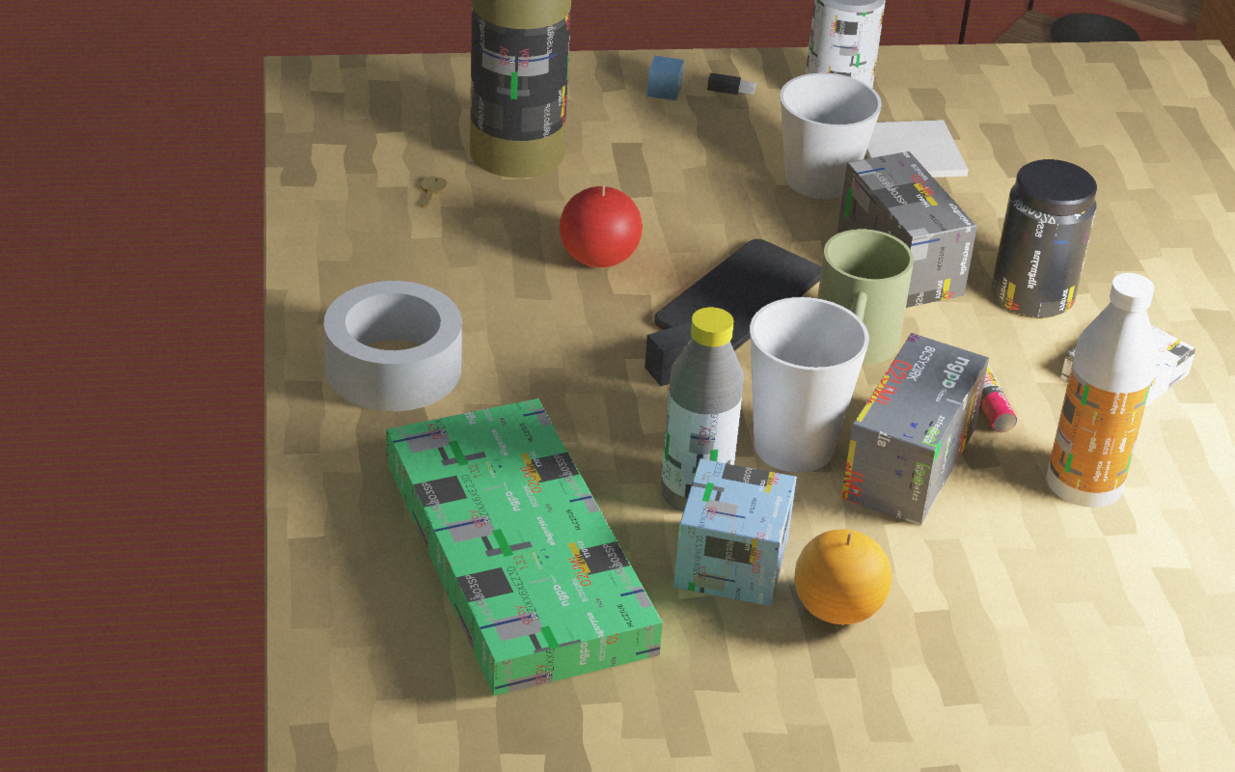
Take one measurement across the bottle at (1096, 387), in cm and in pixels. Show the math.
Real size ≈ 5.9 cm
Edges: (1068, 380), (1146, 399)
Apparent size = sqrt((1146 - 1068)^2 + (399 - 380)^2) = 80 px
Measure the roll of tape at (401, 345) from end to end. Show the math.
Real size ≈ 10.6 cm
Edges: (325, 345), (460, 345)
Apparent size = 460 - 325 = 135 px
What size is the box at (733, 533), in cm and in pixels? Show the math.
Real size ≈ 9.5 cm
Edges: (721, 595), (746, 467)
Apparent size = sqrt((746 - 721)^2 + (595 - 467)^2) = 130 px
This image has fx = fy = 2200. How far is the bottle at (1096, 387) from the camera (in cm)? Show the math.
Distance = focal length * real size / apparent size = 2200 * 5.9 / 80 = 162.2 cm
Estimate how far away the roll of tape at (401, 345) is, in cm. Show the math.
Distance = focal length * real size / apparent size = 2200 * 10.6 / 135 = 172.7 cm
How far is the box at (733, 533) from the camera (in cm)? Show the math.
Distance = focal length * real size / apparent size = 2200 * 9.5 / 130 = 160.8 cm
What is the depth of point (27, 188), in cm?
326.6
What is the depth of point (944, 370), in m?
1.704
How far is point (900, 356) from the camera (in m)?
1.714
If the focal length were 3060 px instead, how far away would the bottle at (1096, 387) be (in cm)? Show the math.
Distance = focal length * real size / apparent size = 3060 * 5.9 / 80 = 225.7 cm
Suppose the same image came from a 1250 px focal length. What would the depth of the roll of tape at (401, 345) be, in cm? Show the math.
Distance = focal length * real size / apparent size = 1250 * 10.6 / 135 = 98.1 cm
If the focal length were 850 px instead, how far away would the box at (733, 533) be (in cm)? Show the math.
Distance = focal length * real size / apparent size = 850 * 9.5 / 130 = 62.1 cm
